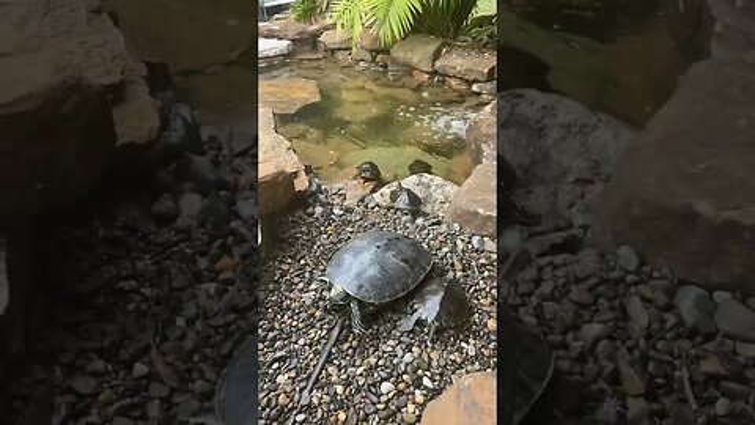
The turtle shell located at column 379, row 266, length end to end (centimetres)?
23
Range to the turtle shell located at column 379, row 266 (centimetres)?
281
